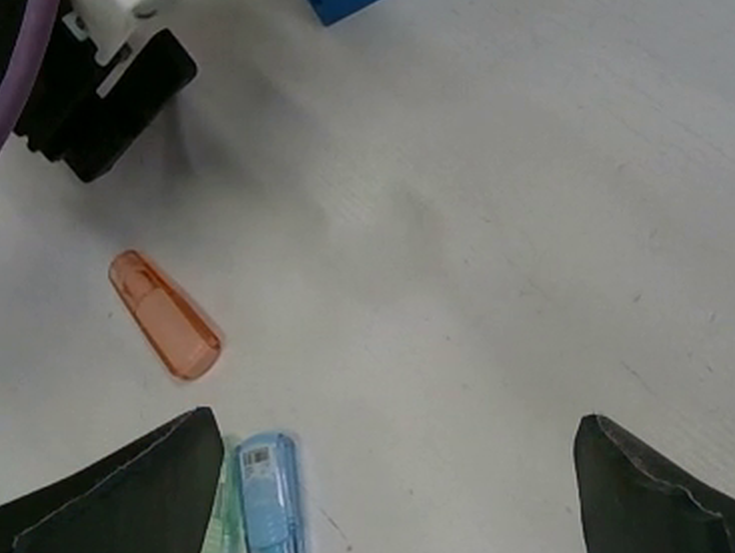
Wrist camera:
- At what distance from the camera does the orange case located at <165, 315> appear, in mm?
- Estimated at 390mm.
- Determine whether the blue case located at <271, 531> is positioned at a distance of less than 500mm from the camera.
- yep
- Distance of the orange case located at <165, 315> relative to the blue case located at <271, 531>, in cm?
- About 12.4cm, straight-line.
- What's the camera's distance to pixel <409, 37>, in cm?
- About 41.4cm from the camera.
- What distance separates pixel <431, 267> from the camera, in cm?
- Maybe 35.8cm.
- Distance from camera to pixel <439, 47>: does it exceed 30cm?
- yep
